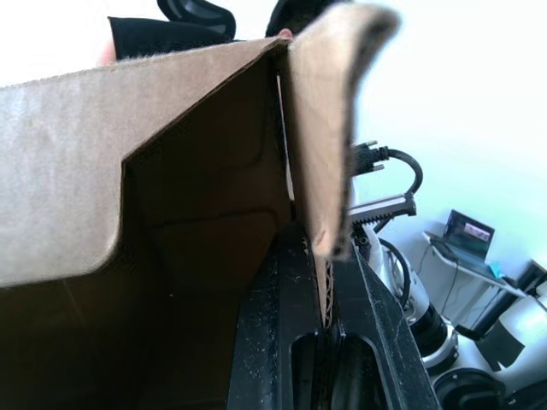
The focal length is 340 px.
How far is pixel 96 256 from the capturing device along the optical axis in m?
0.055

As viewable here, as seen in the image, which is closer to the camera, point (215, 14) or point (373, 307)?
point (373, 307)

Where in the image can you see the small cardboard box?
[172, 213]

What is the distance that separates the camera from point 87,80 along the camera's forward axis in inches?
2.33

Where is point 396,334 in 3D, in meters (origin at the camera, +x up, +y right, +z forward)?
(-0.025, 0.023, 0.063)

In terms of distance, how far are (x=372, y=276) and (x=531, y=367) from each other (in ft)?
1.151

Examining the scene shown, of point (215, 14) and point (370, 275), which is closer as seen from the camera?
point (370, 275)

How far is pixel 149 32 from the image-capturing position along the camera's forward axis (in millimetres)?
833

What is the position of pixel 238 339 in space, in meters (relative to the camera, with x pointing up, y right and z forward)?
(-0.025, -0.006, 0.061)

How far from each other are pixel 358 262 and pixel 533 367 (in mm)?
355

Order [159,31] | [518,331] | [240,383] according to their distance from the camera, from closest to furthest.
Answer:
[240,383] → [518,331] → [159,31]

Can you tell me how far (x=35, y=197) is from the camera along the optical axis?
0.057m

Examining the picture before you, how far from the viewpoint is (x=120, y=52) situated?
0.812 metres

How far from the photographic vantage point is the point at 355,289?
0.067 m

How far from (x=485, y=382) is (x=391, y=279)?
0.144 meters

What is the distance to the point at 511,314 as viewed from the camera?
0.338m

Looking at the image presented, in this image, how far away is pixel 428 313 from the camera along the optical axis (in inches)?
12.52
